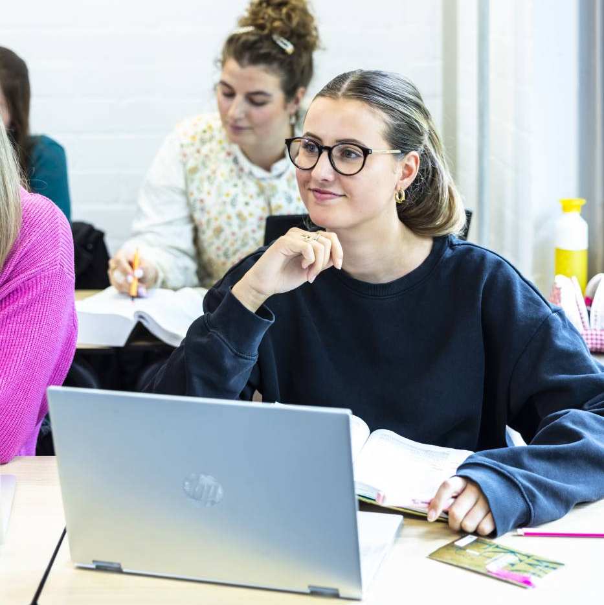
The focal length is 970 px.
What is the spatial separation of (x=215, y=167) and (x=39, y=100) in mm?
989

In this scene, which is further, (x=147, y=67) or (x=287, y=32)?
(x=147, y=67)

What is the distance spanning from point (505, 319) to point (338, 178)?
0.35 metres

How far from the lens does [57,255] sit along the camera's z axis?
1.58 m

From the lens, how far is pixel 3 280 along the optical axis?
5.07 ft

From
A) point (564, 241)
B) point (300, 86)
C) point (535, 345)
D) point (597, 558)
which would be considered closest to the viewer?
point (597, 558)

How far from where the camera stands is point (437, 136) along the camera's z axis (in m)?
1.71

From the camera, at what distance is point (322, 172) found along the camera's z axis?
154 cm

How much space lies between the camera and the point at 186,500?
104 centimetres

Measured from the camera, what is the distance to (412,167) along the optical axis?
166cm

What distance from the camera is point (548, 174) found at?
255cm

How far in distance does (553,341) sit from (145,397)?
0.76 metres

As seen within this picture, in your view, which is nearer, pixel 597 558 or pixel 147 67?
pixel 597 558

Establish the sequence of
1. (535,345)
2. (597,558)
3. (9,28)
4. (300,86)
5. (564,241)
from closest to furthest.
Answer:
(597,558) → (535,345) → (564,241) → (300,86) → (9,28)

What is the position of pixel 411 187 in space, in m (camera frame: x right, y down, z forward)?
(0.19, -0.20, 1.68)

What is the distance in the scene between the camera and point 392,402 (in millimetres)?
1596

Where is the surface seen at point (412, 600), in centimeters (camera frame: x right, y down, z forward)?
(12, 32, 105)

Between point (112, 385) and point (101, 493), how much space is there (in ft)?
4.90

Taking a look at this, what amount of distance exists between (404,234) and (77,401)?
2.54 feet

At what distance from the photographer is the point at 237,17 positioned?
3436 mm

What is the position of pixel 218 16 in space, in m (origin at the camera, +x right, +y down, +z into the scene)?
(-0.30, -1.01, 3.44)

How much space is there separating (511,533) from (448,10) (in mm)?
2620

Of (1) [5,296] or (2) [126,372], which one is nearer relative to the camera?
(1) [5,296]
